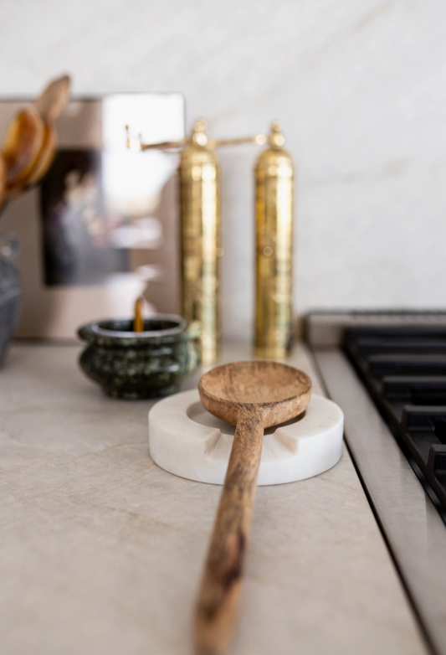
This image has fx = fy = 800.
(1) Give an estimate of the distance between the spoon bowl near column 255, row 391 and the green ceramic pot near column 140, row 355. Round it.
Solution: roughly 0.11 m
(2) Give an estimate of the distance between the brass pepper grinder near column 201, row 229 and the round marble disc near column 214, row 440. Round it.
Solution: roughly 0.27 m
(3) Give an estimate of the distance between the surface at column 70, row 511 and the surface at column 94, row 31. Round it.
Solution: roughly 0.52 m
(4) Give an estimate of the distance between the surface at column 4, row 539 and the surface at column 83, row 7. Round it.
Solution: roughly 0.56 m
(5) Tell me the depth offset from the surface at column 70, row 511 to the brass pepper grinder near column 201, row 229. Round it.
Solution: roughly 0.25 m
